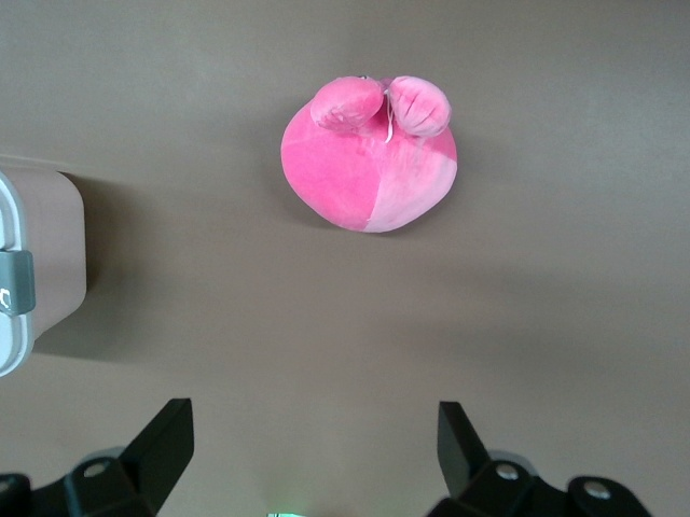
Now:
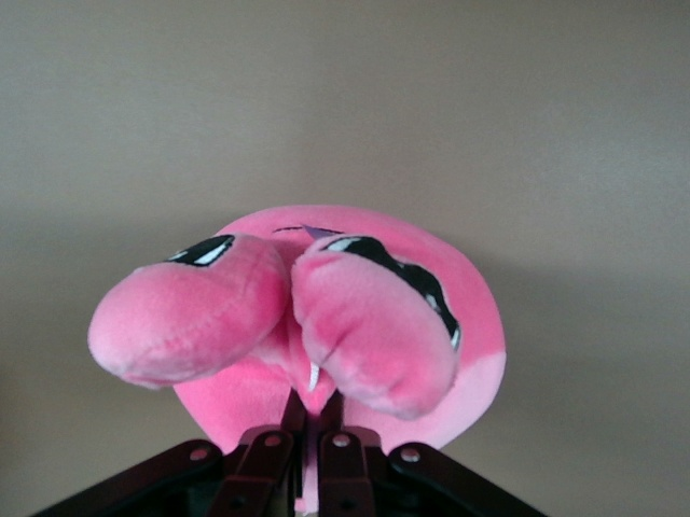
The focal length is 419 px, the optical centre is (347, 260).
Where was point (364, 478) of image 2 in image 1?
on the gripper
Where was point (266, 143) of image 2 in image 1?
[323, 59]
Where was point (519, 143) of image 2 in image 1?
[476, 64]
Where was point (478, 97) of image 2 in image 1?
[452, 34]
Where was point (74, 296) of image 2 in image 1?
[199, 155]
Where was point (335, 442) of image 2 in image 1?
on the gripper
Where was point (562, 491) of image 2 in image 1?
[494, 286]
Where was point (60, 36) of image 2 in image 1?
out of view
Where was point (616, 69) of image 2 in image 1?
[536, 19]
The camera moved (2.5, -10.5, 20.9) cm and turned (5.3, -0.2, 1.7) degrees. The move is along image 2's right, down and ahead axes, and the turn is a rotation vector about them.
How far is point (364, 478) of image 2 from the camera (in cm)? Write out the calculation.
In image 1: it moves with the camera, so can't triangulate
Depth ≈ 9.8 cm
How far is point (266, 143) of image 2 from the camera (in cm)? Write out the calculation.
In image 1: (323, 59)
Lens distortion: small
Corrected for the turn = (323, 59) rotated by (-5.3, 0.2, -1.7) degrees = (320, 106)
Shift in x = 320 - 266 = 54 px
Pixels from centre = 320 - 347 = -27 px
Depth = (focal length * move right - pixels from centre * move ahead) / shift = (419 * 2.5 - (-27) * 20.9) / 54 = (1047.5 - (-564.3)) / 54 = 1611.8 / 54 = 29.8 cm
